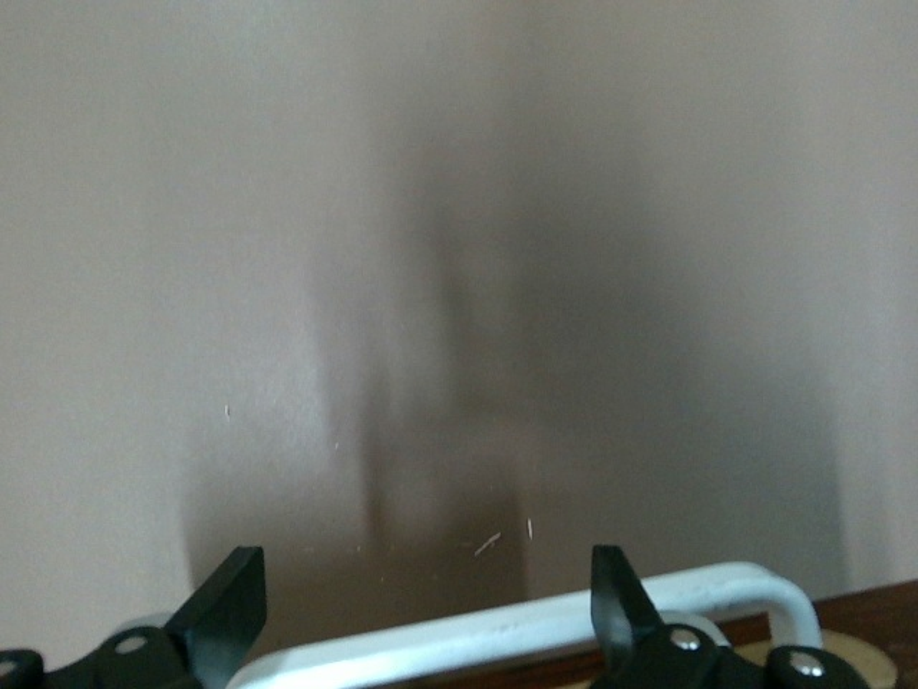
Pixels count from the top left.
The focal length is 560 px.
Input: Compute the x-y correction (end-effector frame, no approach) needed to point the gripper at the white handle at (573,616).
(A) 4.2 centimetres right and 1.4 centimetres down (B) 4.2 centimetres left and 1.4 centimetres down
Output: (A)
